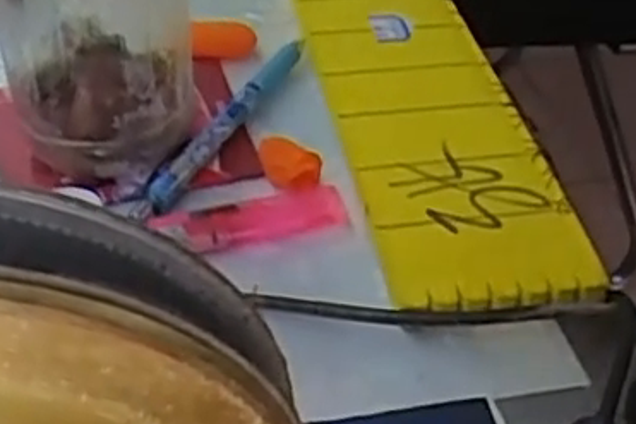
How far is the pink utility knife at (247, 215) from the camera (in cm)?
39.8
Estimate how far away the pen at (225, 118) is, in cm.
45.0
